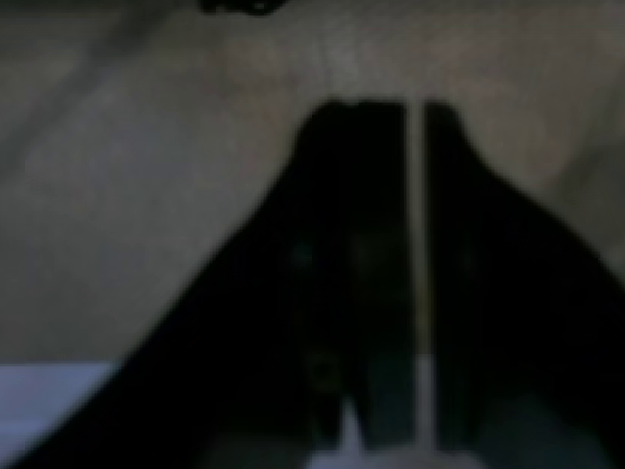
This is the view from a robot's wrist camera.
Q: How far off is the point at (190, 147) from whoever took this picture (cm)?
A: Approx. 87.5 centimetres
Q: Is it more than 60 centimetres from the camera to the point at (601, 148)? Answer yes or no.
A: Yes
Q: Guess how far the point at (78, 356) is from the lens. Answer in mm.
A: Approx. 1267 millimetres
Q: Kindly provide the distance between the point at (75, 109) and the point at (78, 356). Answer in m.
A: Approx. 0.533 metres
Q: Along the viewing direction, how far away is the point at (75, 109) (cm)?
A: Approx. 84.3 centimetres
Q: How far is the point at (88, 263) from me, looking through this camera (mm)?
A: Approx. 1066 millimetres
